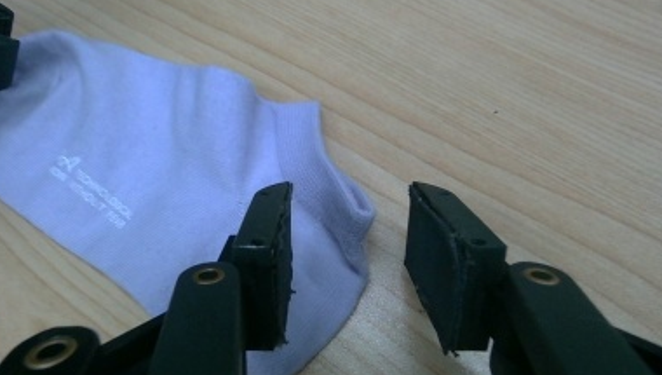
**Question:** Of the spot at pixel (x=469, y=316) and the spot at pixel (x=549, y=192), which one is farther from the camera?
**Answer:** The spot at pixel (x=549, y=192)

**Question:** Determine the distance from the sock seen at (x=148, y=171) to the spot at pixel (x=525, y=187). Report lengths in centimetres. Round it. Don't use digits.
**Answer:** Thirteen centimetres

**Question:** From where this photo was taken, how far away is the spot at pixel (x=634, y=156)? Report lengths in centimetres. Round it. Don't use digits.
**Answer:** Thirteen centimetres

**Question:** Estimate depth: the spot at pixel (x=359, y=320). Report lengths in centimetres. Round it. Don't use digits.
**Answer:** Eleven centimetres

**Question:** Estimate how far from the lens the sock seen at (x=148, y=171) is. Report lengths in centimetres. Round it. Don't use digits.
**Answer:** Fourteen centimetres

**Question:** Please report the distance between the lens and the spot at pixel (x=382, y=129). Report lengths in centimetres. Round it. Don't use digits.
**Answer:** Fourteen centimetres

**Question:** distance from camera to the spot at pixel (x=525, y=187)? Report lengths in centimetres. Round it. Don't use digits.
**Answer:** Thirteen centimetres

